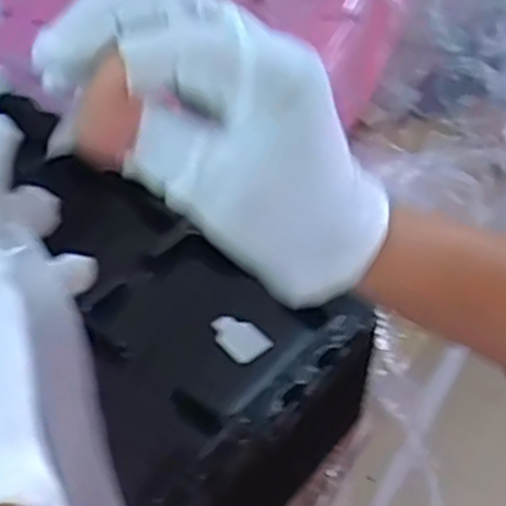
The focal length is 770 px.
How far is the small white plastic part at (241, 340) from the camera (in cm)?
38.4
